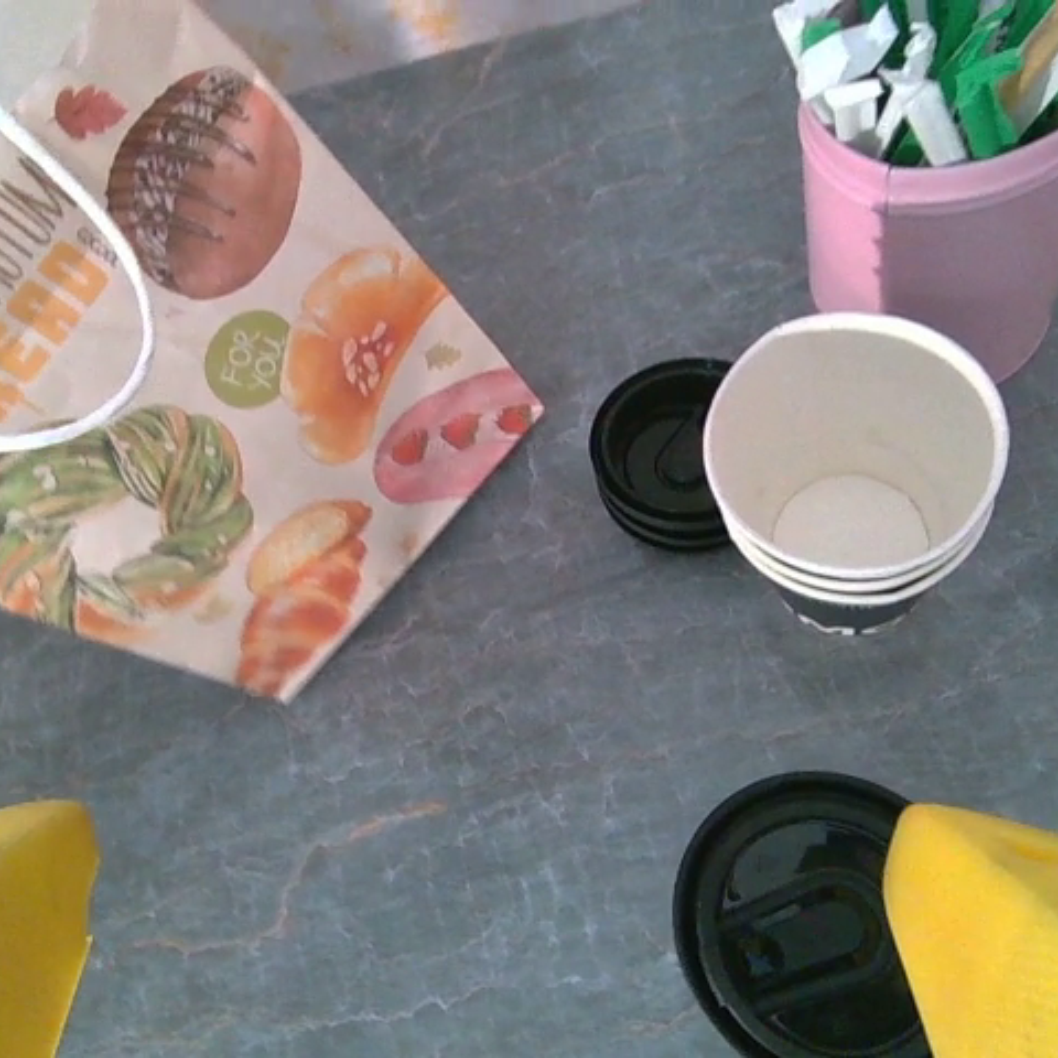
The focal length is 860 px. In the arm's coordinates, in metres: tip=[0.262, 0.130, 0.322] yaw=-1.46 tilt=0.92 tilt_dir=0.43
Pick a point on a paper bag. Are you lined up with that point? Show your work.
Paper bag: pixel (322, 406)
Going straight down, the gripper lands at: (732, 873)
Error right in the image ≈ -0.154 m
Error up in the image ≈ 0.190 m
Image right, in the arm's axes = (cos(yaw), sin(yaw)) = (cos(-1.46), sin(-1.46)) = (0.111, -0.994)
Image up, in the arm's axes = (-sin(yaw), cos(yaw)) = (0.994, 0.111)
Move = error right × image right + error up × image up = -0.154 × (0.111, -0.994) + 0.190 × (0.994, 0.111) = (0.172, 0.174) m
Goal = tip + move = (0.262, 0.130) + (0.172, 0.174) = (0.434, 0.304) m
Length of the move = √(0.172² + 0.174²) = 0.245 m
Lined up (within 0.02 m)? 0.245 ≥ 0.02, so no
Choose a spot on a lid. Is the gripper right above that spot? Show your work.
Lid: pixel (646, 430)
Going straight down, the gripper lands at: (732, 873)
Error right in the image ≈ -0.031 m
Error up in the image ≈ 0.200 m
Image right, in the arm's axes = (cos(yaw), sin(yaw)) = (cos(-1.46), sin(-1.46)) = (0.111, -0.994)
Image up, in the arm's axes = (-sin(yaw), cos(yaw)) = (0.994, 0.111)
Move = error right × image right + error up × image up = -0.031 × (0.111, -0.994) + 0.200 × (0.994, 0.111) = (0.195, 0.053) m
Goal = tip + move = (0.262, 0.130) + (0.195, 0.053) = (0.457, 0.183) m
Length of the move = √(0.195² + 0.053²) = 0.202 m
Lined up (within 0.02 m)? 0.202 ≥ 0.02, so no
